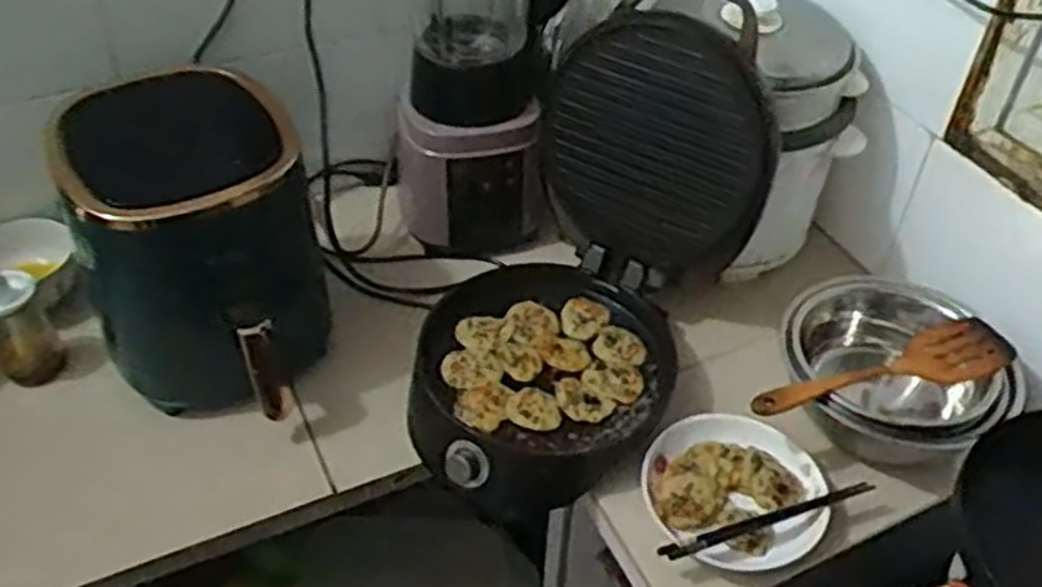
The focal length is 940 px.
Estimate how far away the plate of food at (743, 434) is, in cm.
96.3
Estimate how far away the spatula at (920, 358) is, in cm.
98.8
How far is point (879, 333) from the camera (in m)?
0.965
